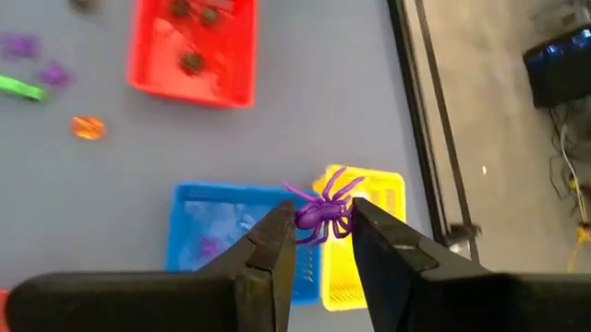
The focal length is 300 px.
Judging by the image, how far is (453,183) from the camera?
1724mm

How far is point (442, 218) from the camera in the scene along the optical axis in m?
0.46

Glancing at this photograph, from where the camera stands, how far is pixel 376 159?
1.453 ft

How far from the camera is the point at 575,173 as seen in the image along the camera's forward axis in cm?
239.9

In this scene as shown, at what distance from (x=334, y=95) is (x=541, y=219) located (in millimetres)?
2434

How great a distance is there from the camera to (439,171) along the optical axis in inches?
18.58

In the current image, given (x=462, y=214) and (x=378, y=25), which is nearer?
(x=378, y=25)

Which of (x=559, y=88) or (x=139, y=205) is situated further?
(x=559, y=88)

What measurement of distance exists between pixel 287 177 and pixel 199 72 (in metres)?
0.16

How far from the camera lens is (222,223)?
0.33 m

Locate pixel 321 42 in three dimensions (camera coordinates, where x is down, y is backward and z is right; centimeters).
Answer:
(-17.6, -43.2, 4.1)

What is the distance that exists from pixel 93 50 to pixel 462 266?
0.37 meters

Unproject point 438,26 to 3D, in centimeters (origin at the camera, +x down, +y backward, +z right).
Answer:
(-87.7, -188.4, 91.5)

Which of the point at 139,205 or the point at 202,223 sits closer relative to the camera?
the point at 139,205

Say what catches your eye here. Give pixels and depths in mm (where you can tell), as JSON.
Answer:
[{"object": "blue basket", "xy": [217, 230], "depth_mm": 327}, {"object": "yellow basket", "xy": [375, 199]}, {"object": "purple spider", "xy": [322, 212], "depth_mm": 100}]

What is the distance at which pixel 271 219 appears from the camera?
8.5 centimetres

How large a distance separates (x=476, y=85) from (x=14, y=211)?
231.5 cm

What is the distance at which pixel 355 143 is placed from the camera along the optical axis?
0.43m
